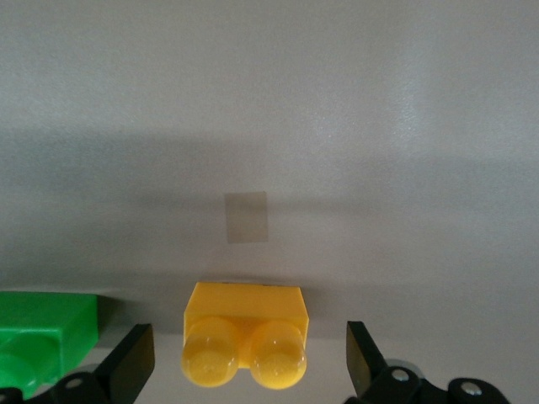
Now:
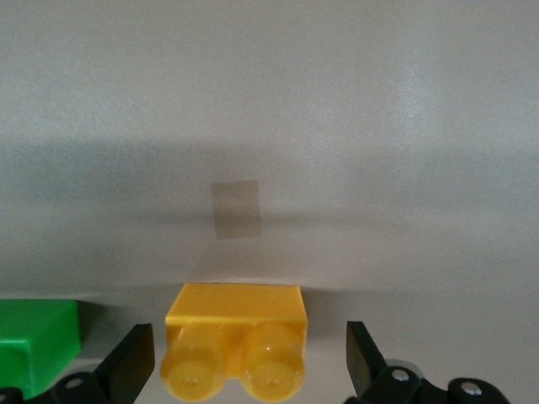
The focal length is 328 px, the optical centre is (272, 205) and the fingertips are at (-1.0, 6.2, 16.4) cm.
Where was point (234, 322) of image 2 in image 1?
[243, 318]
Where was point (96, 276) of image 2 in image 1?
[115, 273]
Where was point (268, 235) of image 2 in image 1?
[273, 240]
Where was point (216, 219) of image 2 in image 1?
[226, 224]
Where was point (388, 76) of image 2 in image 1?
[387, 81]
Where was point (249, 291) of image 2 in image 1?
[255, 291]
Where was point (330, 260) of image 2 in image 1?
[329, 264]
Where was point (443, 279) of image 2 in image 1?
[435, 278]
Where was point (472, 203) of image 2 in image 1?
[465, 206]
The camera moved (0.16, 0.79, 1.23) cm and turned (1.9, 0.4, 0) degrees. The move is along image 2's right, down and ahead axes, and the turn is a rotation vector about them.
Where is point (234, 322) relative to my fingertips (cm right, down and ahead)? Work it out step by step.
Same point in image 1: (243, 318)
Lens distortion: small
With the camera's turn undone = (243, 318) rotated by (-1.9, -0.4, 0) degrees = (240, 330)
Parallax in y = 330 − 322 = 8 px, too small to triangulate
Estimated depth ≈ 14.4 cm
Right of the camera = (x − centre x) × depth / focal length = (234 − 272) × 14.4 / 328 = -1.7 cm
Down from the camera = (y − centre y) × depth / focal length = (322 − 205) × 14.4 / 328 = 5.1 cm
From the fingertips = (right, down, depth) − fingertips = (-1.7, 5.1, 14.4) − (-1.0, 6.2, 16.4) = (-0.7, -1.1, -2.0) cm
Is that point where the fingertips would close? maybe
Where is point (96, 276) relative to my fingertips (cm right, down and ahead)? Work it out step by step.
Same point in image 1: (115, 273)
Lens distortion: small
With the camera's turn undone = (115, 273) rotated by (-1.9, -0.4, 0) degrees = (111, 285)
Parallax in x = 111 − 96 = 15 px
Pixels from centre = 111 − 272 = -161 px
Depth = (focal length × move right − pixels from centre × move ahead) / parallax = (328 × 0.16 − (-161) × 1.23) / 15 = (52.48 − (-198.03)) / 15 = 250.51 / 15 = 16.7 cm
Right of the camera ≈ -9.1 cm
Down from the camera ≈ 3.7 cm
From the fingertips = (right, down, depth) − fingertips = (-9.1, 3.7, 16.7) − (-1.0, 6.2, 16.4) = (-8.1, -2.5, 0.3) cm
Is that point where the fingertips would close? no
